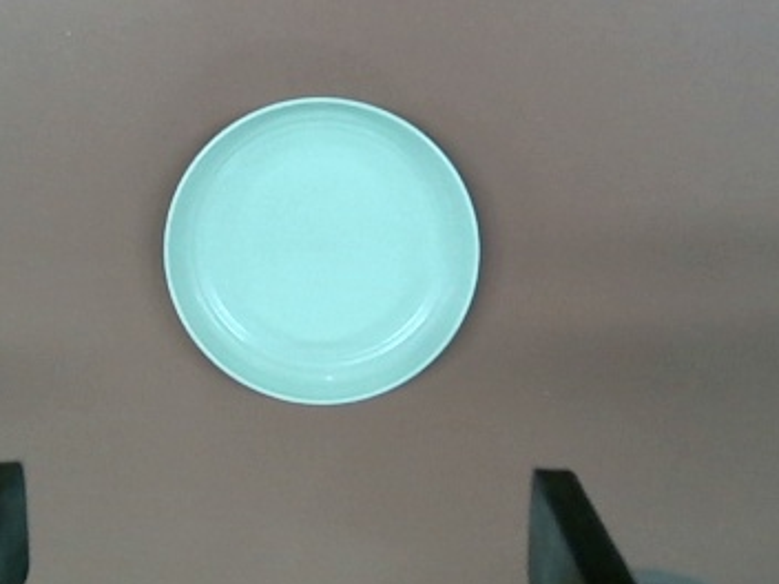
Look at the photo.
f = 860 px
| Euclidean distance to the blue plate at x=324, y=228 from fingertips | 395 mm |
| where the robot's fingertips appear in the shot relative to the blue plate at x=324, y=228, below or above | below |
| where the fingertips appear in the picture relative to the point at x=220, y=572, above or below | above |
